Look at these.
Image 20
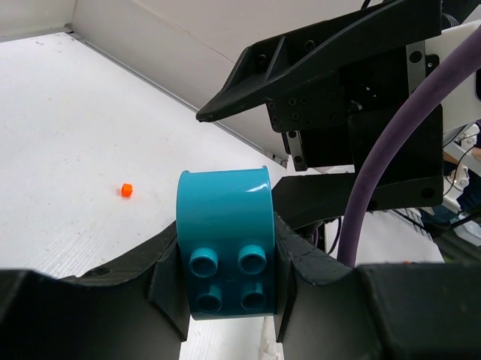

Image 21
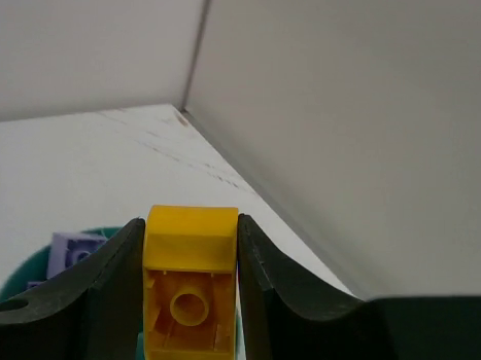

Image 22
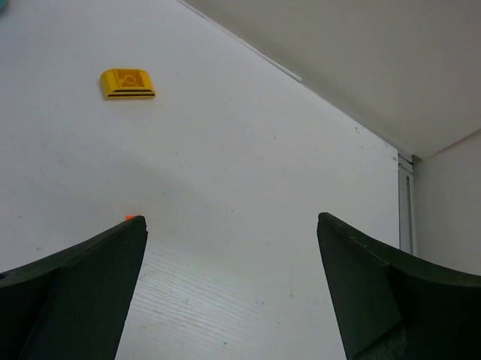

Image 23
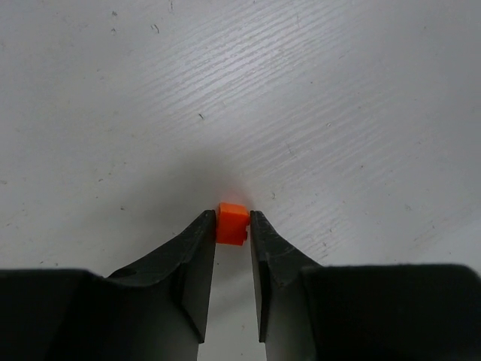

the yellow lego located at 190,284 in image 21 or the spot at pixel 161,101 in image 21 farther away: The spot at pixel 161,101 in image 21
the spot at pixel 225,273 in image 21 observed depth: 13cm
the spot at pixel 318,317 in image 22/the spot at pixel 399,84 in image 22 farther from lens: The spot at pixel 399,84 in image 22
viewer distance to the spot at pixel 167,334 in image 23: 6cm
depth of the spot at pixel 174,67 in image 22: 44cm
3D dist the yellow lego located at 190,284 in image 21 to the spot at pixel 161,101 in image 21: 57cm
